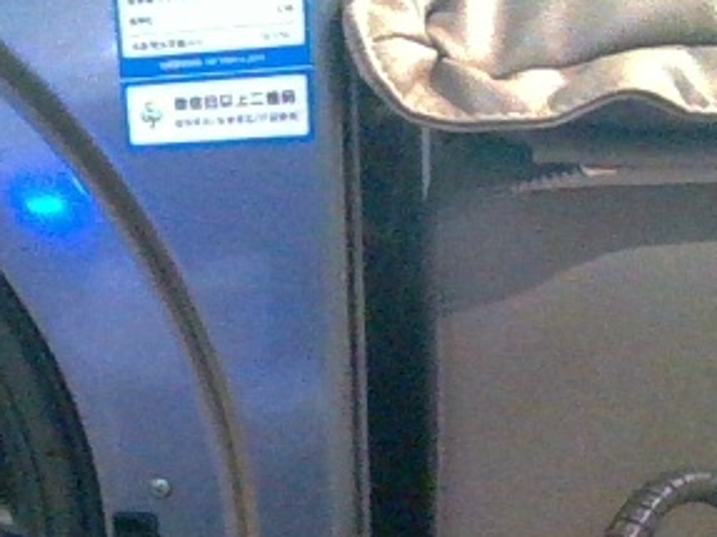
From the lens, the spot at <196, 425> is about 0.357 m away.
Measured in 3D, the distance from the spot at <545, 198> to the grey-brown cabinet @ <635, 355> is 0.062 m.
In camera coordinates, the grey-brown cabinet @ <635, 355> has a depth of 0.350 m.
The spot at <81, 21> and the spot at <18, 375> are 0.131 m apart.
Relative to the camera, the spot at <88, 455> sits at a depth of 0.369 m.
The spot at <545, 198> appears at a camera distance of 0.349 m.
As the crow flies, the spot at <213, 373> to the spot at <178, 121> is 0.088 m.
